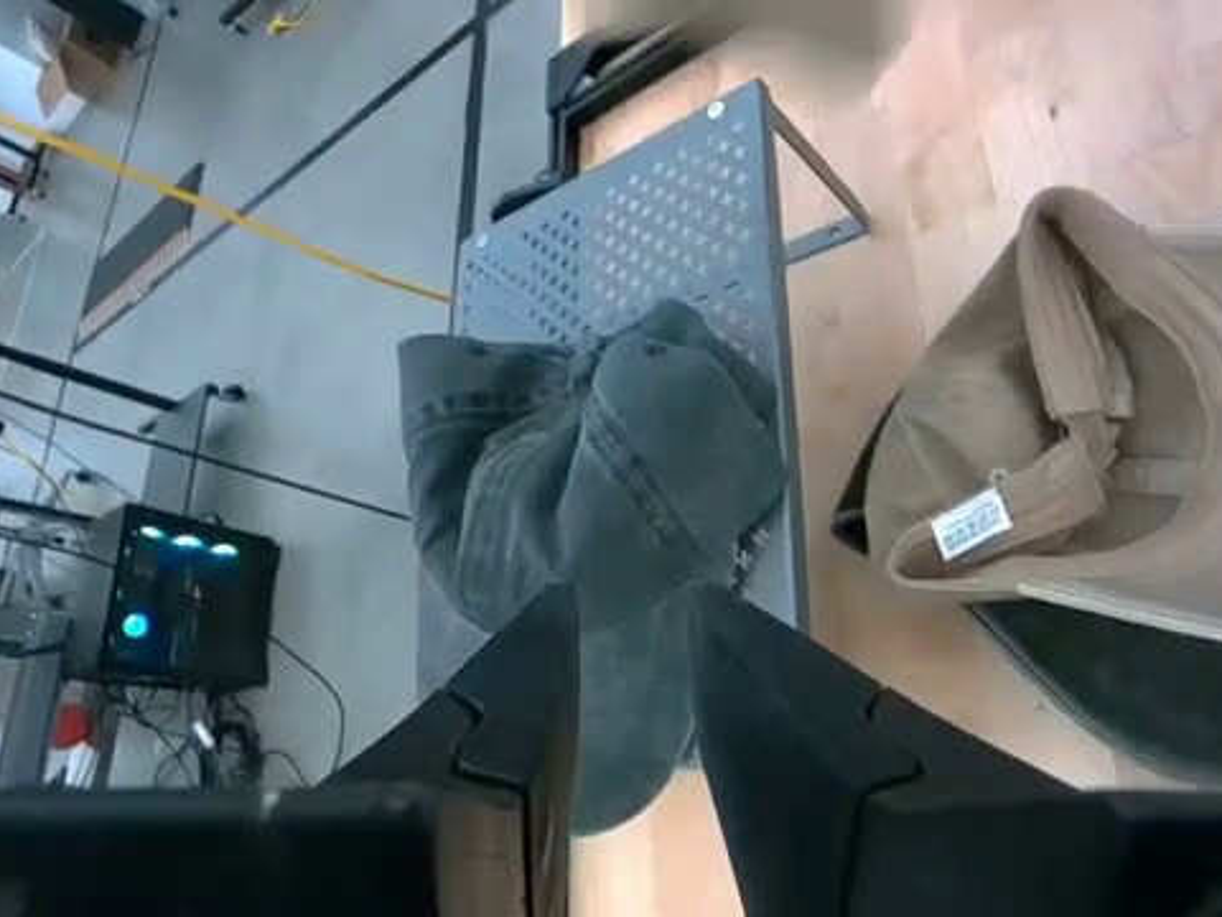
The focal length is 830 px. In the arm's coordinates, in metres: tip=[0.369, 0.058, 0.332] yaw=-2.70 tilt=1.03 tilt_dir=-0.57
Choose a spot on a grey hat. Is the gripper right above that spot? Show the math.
Grey hat: at (596, 510)
Spot straight below the gripper: (1120, 788)
Error right in the picture ~ -0.108 m
Error up in the picture ~ 0.089 m
Picture right, in the arm's axes = (cos(yaw), sin(yaw)) = (cos(-2.70), sin(-2.70)) = (-0.904, -0.427)
Picture up, in the arm's axes = (-sin(yaw), cos(yaw)) = (0.427, -0.904)
Move = error right * picture right + error up * picture up = -0.108 * (-0.904, -0.427) + 0.089 * (0.427, -0.904) = (0.136, -0.034) m
New position = tip + move = (0.369, 0.058) + (0.136, -0.034) = (0.505, 0.024) m
Distance to move = sqrt(0.136**2 + (-0.034)**2) = 0.140 m
Lined up (within 0.02 m)? 0.140 >= 0.02, so no
